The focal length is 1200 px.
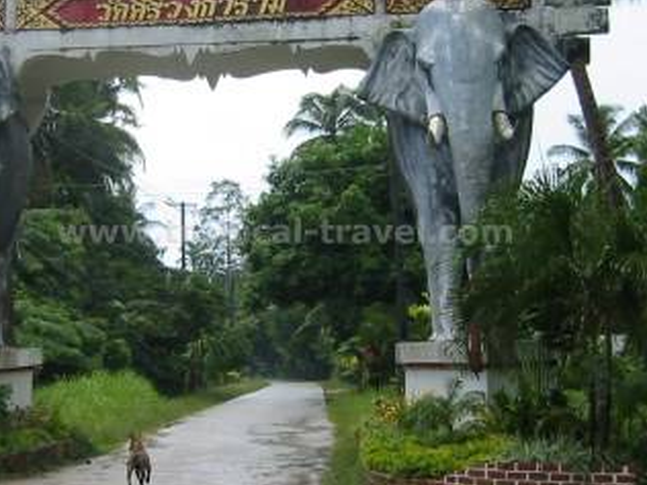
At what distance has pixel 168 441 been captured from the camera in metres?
18.3

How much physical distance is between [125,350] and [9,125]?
16868 millimetres

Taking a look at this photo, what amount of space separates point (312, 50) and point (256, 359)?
214 feet

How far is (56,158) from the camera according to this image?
33.3 m

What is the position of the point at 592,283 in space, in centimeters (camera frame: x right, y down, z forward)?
(176, 27, 796)

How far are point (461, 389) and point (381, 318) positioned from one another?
48.1ft

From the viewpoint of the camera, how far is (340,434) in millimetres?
19000

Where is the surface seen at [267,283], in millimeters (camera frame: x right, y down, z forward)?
(-1395, 1011, 29734)

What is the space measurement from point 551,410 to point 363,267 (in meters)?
19.9

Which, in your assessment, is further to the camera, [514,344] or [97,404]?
[97,404]

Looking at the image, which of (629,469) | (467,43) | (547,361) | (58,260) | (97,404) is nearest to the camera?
(629,469)

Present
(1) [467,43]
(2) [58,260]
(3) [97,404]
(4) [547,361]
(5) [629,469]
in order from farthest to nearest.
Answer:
(2) [58,260]
(3) [97,404]
(1) [467,43]
(4) [547,361]
(5) [629,469]

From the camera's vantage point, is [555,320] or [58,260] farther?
[58,260]

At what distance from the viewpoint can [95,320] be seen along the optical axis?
29.7m

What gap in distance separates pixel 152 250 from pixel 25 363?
1043 inches

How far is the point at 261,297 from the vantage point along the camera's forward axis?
30.3 metres

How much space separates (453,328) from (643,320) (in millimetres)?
2790

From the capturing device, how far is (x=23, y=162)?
13316 mm

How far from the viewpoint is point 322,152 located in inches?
1168

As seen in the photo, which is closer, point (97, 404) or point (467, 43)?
point (467, 43)

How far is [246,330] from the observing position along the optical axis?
44378 millimetres

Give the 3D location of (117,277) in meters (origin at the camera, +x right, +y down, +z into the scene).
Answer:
(-6.05, 1.02, 35.23)

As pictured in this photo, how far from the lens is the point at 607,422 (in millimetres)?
8341
